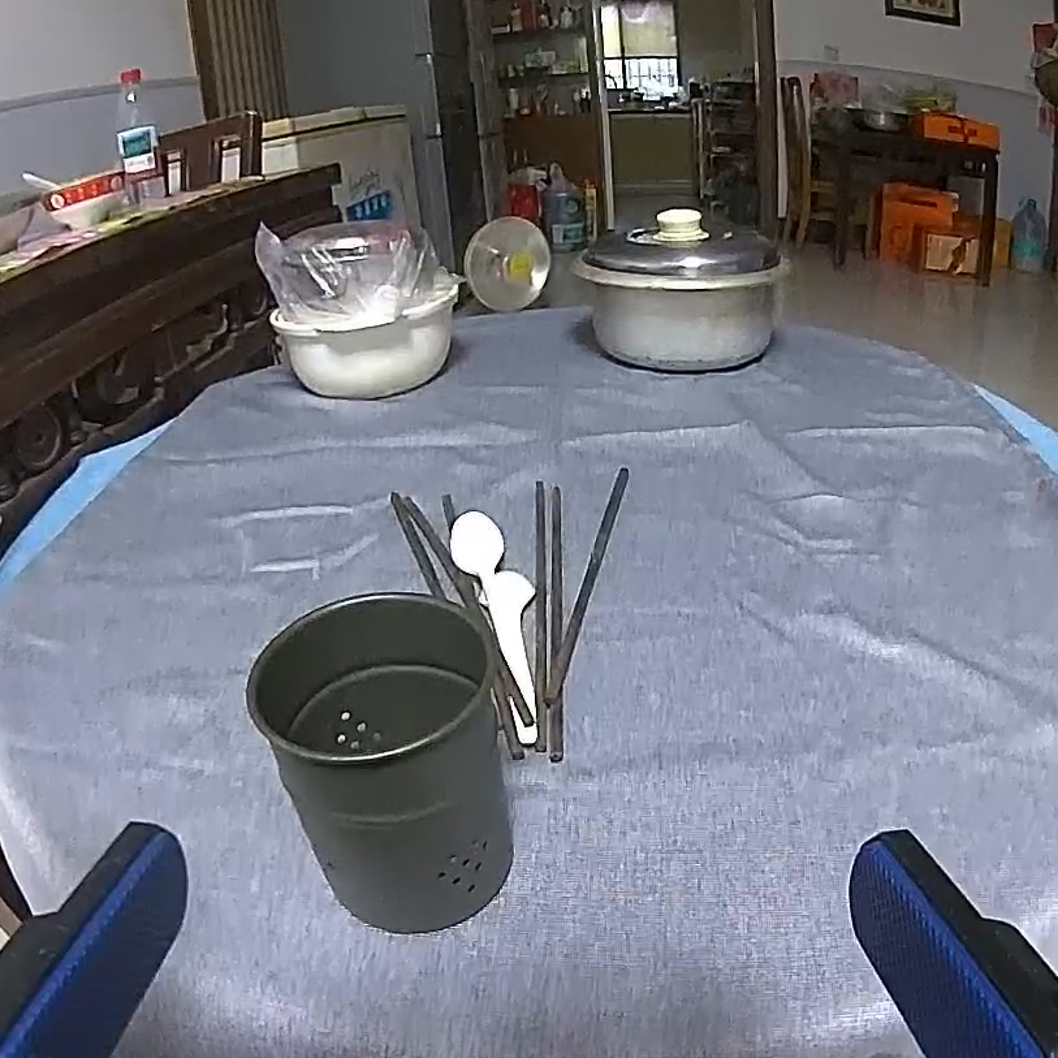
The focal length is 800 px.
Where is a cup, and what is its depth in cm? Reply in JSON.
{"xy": [398, 767], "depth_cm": 22.5}
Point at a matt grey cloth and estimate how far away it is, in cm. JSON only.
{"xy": [825, 669], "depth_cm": 37.8}
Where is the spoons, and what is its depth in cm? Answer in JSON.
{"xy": [500, 578], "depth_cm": 45.8}
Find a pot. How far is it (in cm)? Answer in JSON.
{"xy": [682, 318], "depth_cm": 68.3}
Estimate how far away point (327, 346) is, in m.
0.687
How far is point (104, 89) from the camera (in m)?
1.756
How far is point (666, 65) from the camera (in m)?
4.125
